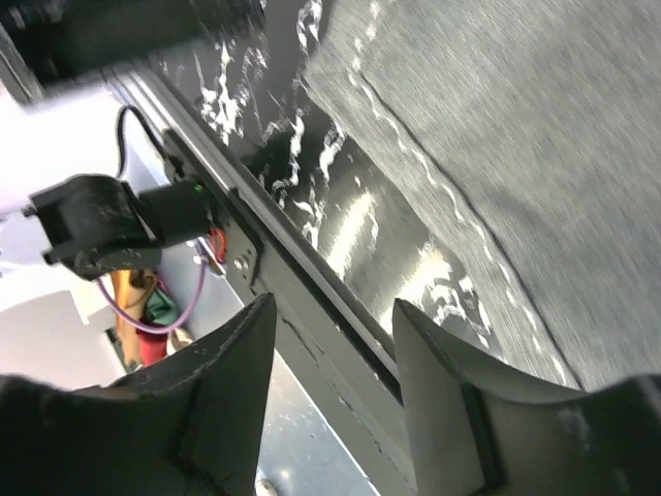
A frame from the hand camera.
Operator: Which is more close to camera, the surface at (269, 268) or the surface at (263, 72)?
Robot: The surface at (263, 72).
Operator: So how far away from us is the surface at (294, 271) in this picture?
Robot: 0.358 m.
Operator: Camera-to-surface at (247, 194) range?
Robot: 0.380 m.
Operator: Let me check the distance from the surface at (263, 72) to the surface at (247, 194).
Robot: 0.119 m.
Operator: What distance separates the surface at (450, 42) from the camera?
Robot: 0.178 m.
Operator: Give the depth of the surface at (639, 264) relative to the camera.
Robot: 0.153 m.
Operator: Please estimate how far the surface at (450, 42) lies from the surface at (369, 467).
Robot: 0.349 m.
